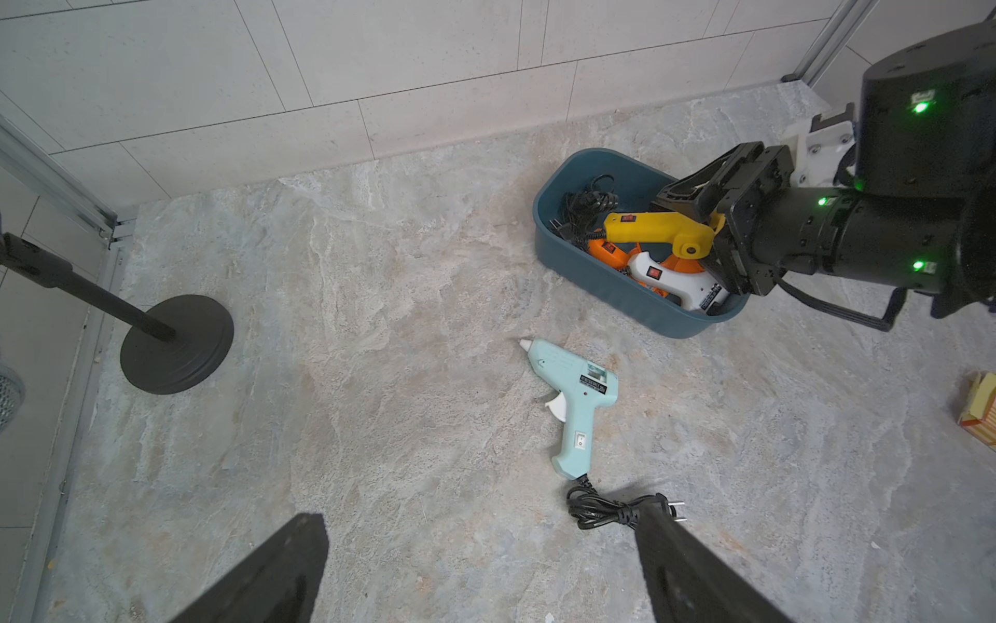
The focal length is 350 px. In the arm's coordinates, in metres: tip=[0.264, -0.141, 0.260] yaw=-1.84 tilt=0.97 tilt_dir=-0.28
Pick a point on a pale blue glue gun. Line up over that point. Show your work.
Pale blue glue gun: pixel (586, 383)
Going straight down, the gripper lands at: (479, 530)
Offset right in the image ≈ 0.107 m
Offset up in the image ≈ 0.121 m
Image right, in the arm's axes = (cos(yaw), sin(yaw)) = (cos(-1.84), sin(-1.84)) = (-0.266, -0.964)
Image up, in the arm's axes = (-sin(yaw), cos(yaw)) = (0.964, -0.266)
Move = offset right * image right + offset up * image up = 0.107 * (-0.266, -0.964) + 0.121 * (0.964, -0.266) = (0.088, -0.135) m
Goal = tip + move = (0.264, -0.141) + (0.088, -0.135) = (0.352, -0.276) m
Distance to move = sqrt(0.088^2 + (-0.135)^2) = 0.161 m
Lined up already (within 0.02 m)? 0.161 >= 0.02, so no
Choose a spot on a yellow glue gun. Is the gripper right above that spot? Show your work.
Yellow glue gun: pixel (690, 236)
Going straight down, the gripper lands at: (479, 530)
Offset right in the image ≈ 0.207 m
Offset up in the image ≈ 0.239 m
Image right, in the arm's axes = (cos(yaw), sin(yaw)) = (cos(-1.84), sin(-1.84)) = (-0.266, -0.964)
Image up, in the arm's axes = (-sin(yaw), cos(yaw)) = (0.964, -0.266)
Move = offset right * image right + offset up * image up = 0.207 * (-0.266, -0.964) + 0.239 * (0.964, -0.266) = (0.175, -0.263) m
Goal = tip + move = (0.264, -0.141) + (0.175, -0.263) = (0.439, -0.404) m
Distance to move = sqrt(0.175^2 + (-0.263)^2) = 0.316 m
Lined up (within 0.02 m)? 0.316 >= 0.02, so no
